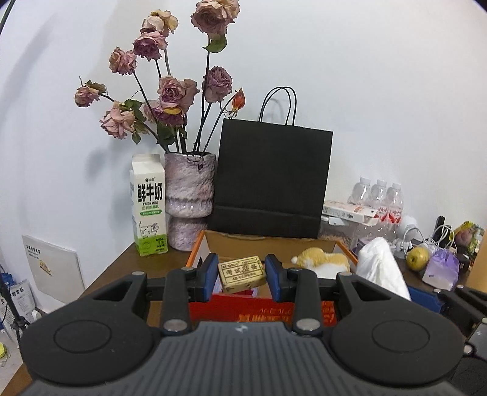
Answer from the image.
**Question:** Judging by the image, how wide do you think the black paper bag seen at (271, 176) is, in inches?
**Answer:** 9.9 inches

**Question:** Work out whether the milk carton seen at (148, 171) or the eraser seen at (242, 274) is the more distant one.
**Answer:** the milk carton

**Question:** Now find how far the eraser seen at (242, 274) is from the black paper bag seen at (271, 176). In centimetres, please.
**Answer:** 39.0 centimetres

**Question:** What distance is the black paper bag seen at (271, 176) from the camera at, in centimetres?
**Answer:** 50.8 centimetres

